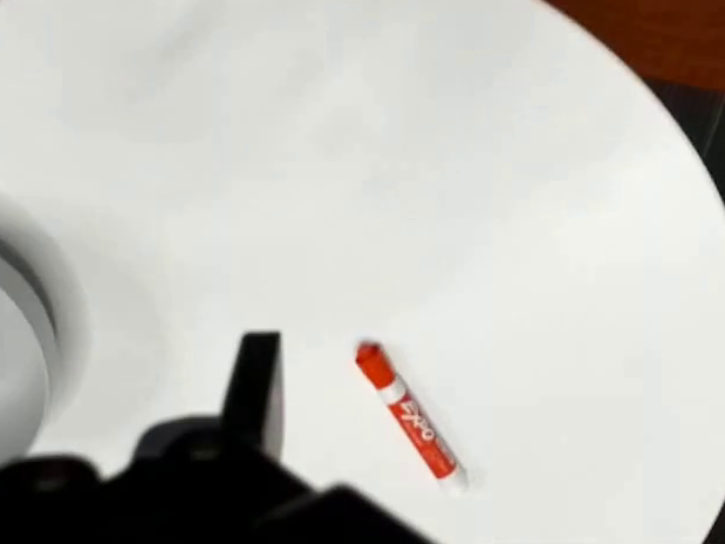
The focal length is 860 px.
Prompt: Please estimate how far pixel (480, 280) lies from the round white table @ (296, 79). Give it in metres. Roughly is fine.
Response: I get 0.17 metres.

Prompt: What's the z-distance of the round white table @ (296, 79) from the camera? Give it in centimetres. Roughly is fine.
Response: 48 centimetres, roughly.

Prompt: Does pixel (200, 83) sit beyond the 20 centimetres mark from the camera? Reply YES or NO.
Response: YES

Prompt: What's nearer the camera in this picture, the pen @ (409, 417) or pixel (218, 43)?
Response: I'd say pixel (218, 43).

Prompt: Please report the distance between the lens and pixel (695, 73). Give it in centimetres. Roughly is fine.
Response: Depth: 118 centimetres.

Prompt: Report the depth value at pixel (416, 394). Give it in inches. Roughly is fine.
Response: Looks like 22 inches.

